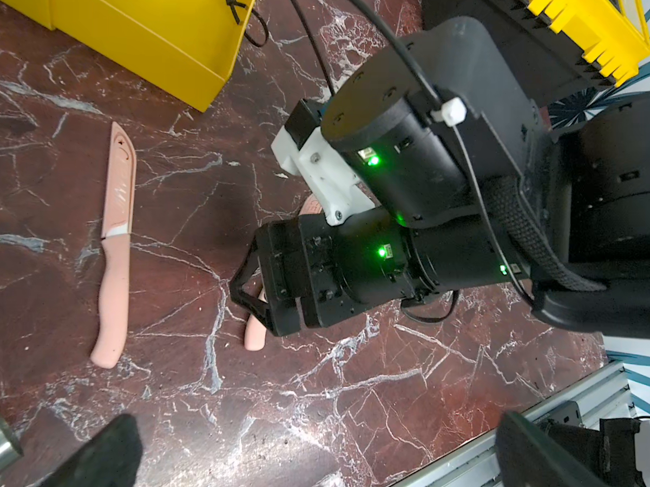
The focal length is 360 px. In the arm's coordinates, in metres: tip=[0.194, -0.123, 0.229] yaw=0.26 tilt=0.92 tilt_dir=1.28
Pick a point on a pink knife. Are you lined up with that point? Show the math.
Pink knife: pixel (113, 305)
Spot straight below the gripper: (148, 365)
Gap right in the image ≈ -0.029 m
Gap up in the image ≈ 0.040 m
Image right, in the arm's axes = (cos(yaw), sin(yaw)) = (cos(0.26), sin(0.26)) = (0.966, 0.257)
Image up, in the arm's axes = (-sin(yaw), cos(yaw)) = (-0.257, 0.966)
Move = gap right × image right + gap up × image up = -0.029 × (0.966, 0.257) + 0.040 × (-0.257, 0.966) = (-0.038, 0.031) m
Goal = tip + move = (0.194, -0.123) + (-0.038, 0.031) = (0.156, -0.092) m
Distance to move = √((-0.038)² + 0.031²) = 0.049 m
Lined up (within 0.02 m)? 0.049 ≥ 0.02, so no
